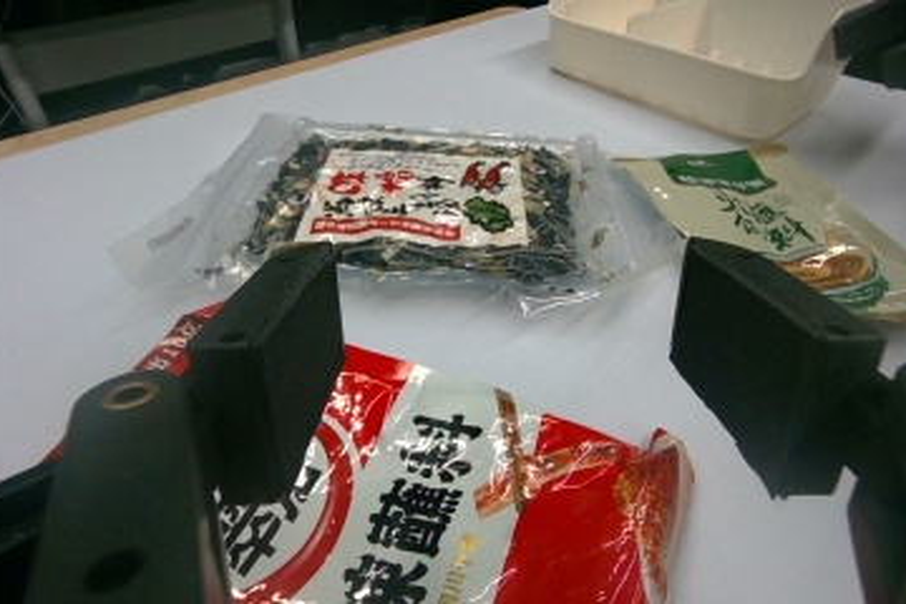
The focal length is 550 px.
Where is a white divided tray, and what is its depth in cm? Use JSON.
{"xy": [721, 36], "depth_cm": 49.9}
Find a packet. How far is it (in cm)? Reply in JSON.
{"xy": [741, 197], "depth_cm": 33.2}
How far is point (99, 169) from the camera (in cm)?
34.6
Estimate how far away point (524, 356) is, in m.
0.245
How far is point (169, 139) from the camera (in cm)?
37.8
